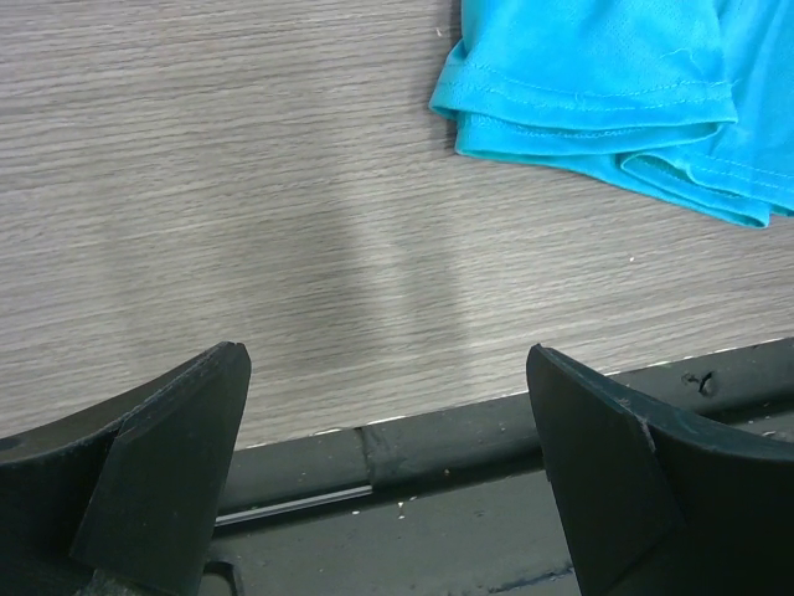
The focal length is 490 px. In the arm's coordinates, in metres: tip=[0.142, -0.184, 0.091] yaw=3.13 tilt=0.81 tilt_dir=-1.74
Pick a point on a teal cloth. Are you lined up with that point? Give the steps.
Teal cloth: at (658, 98)
Spot straight below the gripper: (361, 326)
Offset right in the image ~ 0.132 m
Offset up in the image ~ 0.103 m
Image right, in the arm's axes = (cos(yaw), sin(yaw)) = (cos(3.13), sin(3.13)) = (-1.000, 0.012)
Image up, in the arm's axes = (-sin(yaw), cos(yaw)) = (-0.012, -1.000)
Move = offset right * image right + offset up * image up = 0.132 * (-1.000, 0.012) + 0.103 * (-0.012, -1.000) = (-0.133, -0.101) m
Target = tip + move = (0.142, -0.184) + (-0.133, -0.101) = (0.009, -0.285) m
Distance to move = sqrt((-0.133)**2 + (-0.101)**2) = 0.167 m
Lined up (within 0.02 m)? 0.167 >= 0.02, so no
